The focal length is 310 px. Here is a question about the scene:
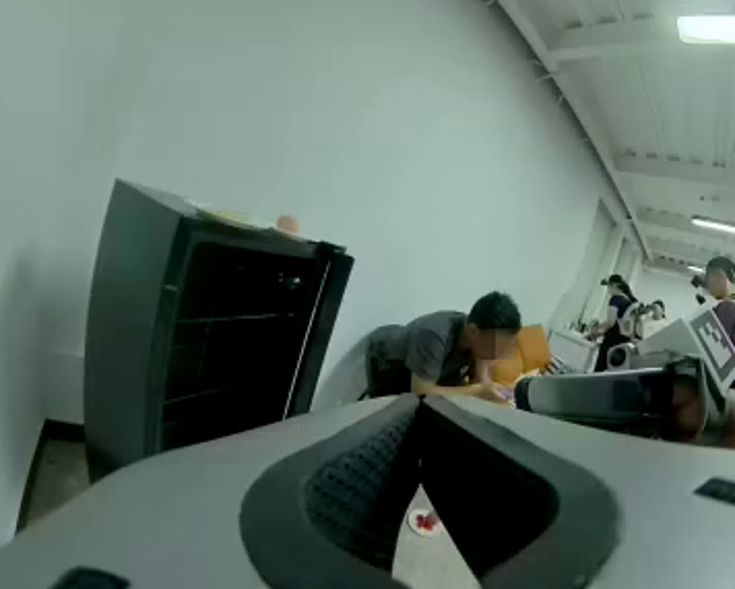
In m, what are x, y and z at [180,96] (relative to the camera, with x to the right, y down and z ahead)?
(-0.668, -0.644, 0.878)

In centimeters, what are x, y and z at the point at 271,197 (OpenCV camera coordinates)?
(-38.8, -37.4, 118.9)

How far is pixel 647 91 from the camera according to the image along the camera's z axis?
1.547m

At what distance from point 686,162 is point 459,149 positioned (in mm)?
2837

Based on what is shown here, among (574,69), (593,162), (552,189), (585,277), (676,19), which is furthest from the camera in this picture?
(585,277)

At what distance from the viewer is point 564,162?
234.1 cm

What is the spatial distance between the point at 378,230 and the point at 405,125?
0.549 metres

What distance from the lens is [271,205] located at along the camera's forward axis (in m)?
1.199

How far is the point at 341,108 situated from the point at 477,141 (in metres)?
0.943

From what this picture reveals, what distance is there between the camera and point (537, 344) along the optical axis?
2.600m

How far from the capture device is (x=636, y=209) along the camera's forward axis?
3509 millimetres

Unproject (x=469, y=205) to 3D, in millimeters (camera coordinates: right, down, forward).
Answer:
(636, -551, 1817)

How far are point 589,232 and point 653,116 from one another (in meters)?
1.608

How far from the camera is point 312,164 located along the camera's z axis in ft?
4.020

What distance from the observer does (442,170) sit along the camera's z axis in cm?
160.3

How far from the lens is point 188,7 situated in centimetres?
75.2

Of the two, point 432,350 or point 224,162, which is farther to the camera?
point 432,350

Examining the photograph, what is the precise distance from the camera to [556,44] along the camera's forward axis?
1.467 metres

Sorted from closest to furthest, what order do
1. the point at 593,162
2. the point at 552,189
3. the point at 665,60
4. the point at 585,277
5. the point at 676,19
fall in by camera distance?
the point at 676,19 → the point at 665,60 → the point at 552,189 → the point at 593,162 → the point at 585,277

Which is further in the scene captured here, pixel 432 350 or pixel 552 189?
pixel 552 189

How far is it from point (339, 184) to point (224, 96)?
589 millimetres

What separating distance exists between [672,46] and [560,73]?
2.826 feet

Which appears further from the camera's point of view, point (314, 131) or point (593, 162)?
point (593, 162)
